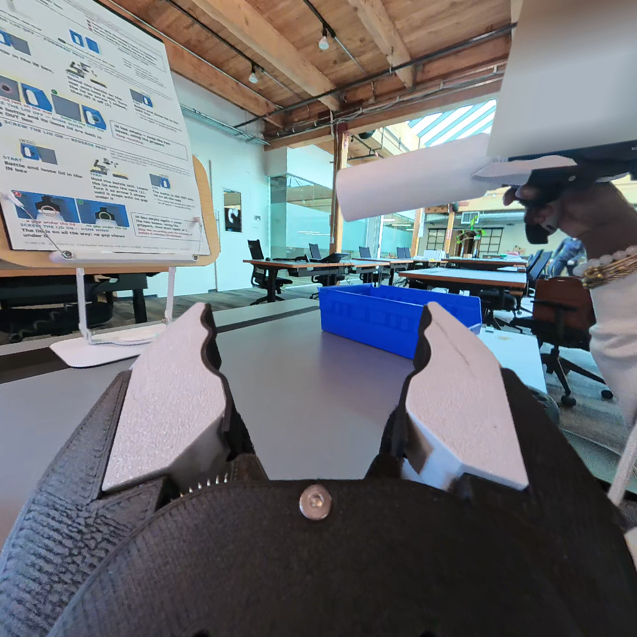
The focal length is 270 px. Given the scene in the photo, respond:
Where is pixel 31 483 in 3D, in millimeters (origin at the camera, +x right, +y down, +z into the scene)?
(-216, 125, 201)

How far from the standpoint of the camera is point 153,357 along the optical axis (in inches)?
3.49

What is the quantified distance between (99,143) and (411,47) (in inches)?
181.08

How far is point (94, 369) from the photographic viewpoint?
1.279ft

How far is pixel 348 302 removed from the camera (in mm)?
551

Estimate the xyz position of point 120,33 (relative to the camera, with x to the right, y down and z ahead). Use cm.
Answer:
(-35.5, -51.2, 48.0)

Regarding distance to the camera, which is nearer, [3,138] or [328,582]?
[328,582]

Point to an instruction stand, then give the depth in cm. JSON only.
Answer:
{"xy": [93, 138], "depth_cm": 42.1}

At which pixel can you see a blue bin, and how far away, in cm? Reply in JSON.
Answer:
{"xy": [375, 318], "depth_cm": 51.1}

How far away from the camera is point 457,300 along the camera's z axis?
23.22 inches

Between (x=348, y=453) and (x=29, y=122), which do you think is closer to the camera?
(x=348, y=453)

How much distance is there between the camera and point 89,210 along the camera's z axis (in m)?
0.409

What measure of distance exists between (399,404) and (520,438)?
0.094ft

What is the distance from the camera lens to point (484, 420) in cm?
6.8

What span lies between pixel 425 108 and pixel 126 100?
4.583 meters

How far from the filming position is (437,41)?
3278 millimetres

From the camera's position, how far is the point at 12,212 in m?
0.347

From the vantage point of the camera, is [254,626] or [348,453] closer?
[254,626]

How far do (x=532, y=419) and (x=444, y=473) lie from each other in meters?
0.028
